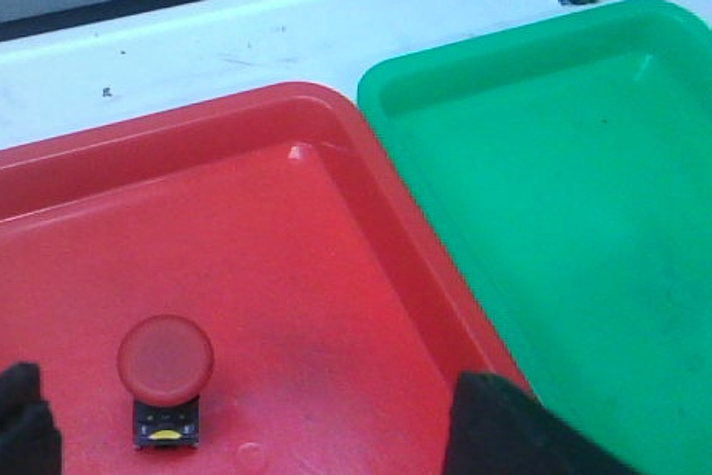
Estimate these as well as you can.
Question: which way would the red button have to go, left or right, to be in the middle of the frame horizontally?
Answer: Right

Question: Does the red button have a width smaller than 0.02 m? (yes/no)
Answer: No

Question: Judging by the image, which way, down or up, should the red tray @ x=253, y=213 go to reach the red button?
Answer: Down

